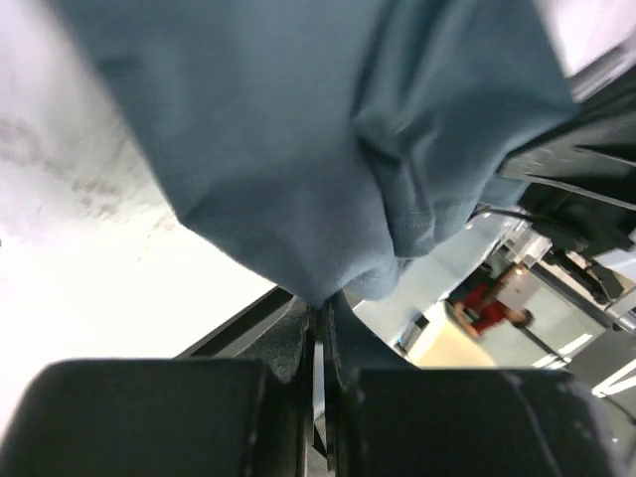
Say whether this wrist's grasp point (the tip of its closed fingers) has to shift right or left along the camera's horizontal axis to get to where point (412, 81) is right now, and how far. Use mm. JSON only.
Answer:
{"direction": "right", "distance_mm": 45}

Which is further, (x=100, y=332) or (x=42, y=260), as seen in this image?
(x=100, y=332)

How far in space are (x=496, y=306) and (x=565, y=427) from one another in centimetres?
424.7

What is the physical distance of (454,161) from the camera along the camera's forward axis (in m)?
0.204

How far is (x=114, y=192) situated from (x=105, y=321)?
0.070 m

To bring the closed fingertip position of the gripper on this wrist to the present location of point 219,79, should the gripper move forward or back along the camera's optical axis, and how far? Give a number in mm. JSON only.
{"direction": "back", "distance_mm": 21}

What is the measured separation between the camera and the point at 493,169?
210 mm

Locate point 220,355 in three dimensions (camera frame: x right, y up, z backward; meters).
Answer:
(-0.072, -0.080, -0.270)

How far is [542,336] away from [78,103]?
189.90 inches

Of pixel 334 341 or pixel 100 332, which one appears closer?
pixel 334 341

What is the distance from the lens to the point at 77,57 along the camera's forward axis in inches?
3.84

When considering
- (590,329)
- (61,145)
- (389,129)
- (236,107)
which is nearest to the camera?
(61,145)

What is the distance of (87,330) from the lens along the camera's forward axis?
16.6 cm

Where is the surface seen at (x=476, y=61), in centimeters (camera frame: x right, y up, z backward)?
(7.7, 9.0, -19.5)

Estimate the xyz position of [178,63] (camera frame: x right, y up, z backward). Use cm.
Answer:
(-4.3, 5.2, -11.5)

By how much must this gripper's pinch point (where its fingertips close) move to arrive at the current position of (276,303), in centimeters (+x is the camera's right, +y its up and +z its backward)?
(-3.3, -2.8, -13.7)

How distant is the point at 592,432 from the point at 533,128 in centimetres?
20.6

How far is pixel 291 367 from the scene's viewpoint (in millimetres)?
71

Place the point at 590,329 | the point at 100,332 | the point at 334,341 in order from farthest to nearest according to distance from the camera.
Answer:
the point at 590,329
the point at 100,332
the point at 334,341

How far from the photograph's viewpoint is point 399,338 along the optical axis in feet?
2.863

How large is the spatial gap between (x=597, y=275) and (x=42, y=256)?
1.572 m

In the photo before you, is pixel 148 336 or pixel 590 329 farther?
pixel 590 329

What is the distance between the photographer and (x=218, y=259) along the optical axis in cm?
19.9

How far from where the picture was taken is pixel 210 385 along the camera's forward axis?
1.29 inches

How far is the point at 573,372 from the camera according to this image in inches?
40.30

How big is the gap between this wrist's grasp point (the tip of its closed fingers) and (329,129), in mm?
77

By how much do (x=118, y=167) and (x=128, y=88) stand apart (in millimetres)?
27
